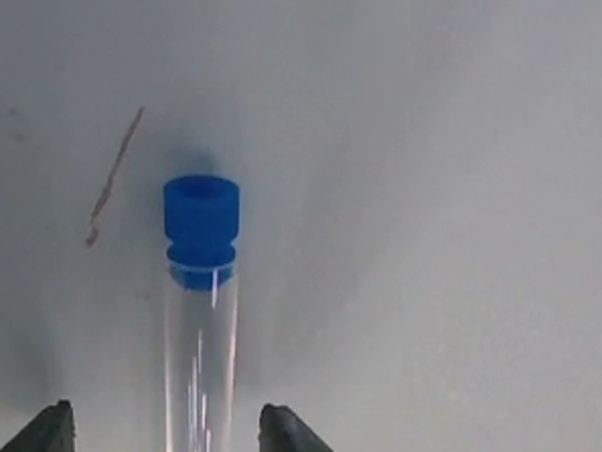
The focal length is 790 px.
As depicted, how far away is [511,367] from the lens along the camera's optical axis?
16.9 cm

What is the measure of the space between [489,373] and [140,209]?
81 mm

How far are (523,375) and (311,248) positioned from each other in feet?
0.190

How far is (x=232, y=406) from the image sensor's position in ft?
0.510

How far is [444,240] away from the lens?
0.500ft

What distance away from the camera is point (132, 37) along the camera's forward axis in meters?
0.123

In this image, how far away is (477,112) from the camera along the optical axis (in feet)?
0.472

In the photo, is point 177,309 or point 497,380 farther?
point 497,380

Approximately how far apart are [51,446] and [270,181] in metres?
0.058

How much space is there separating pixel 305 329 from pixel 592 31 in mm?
69

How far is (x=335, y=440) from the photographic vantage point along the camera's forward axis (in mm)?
165

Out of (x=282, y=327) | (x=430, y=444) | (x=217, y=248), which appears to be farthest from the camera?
(x=430, y=444)

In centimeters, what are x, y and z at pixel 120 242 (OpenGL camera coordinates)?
(-3.1, -0.3, -13.5)

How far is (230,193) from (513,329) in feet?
0.228

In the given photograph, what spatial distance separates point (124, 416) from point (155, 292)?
0.028 meters

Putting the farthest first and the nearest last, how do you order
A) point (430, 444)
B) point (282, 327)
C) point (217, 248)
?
point (430, 444) → point (282, 327) → point (217, 248)

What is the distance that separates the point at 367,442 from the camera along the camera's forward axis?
0.168 meters

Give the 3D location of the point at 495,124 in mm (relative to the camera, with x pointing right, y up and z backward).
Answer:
(33, 17, -146)

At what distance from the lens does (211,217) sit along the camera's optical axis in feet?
0.419

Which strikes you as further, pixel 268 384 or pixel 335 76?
pixel 268 384

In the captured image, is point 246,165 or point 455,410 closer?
point 246,165

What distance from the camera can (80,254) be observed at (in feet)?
0.440

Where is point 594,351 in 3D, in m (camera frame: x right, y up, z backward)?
(0.060, -0.026, -0.173)
